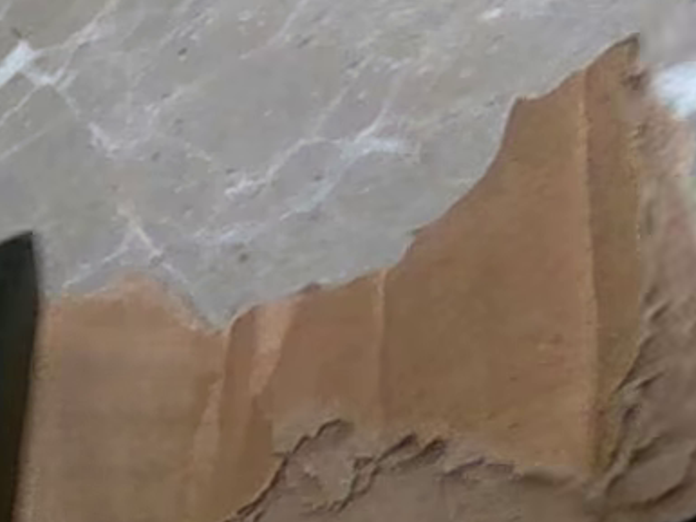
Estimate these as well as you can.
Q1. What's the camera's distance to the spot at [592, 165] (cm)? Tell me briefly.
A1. Roughly 11.4 cm.

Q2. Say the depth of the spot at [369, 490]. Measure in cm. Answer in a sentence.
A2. The depth is 12.2 cm.

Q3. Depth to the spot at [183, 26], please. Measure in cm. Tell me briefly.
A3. Maybe 19.8 cm.

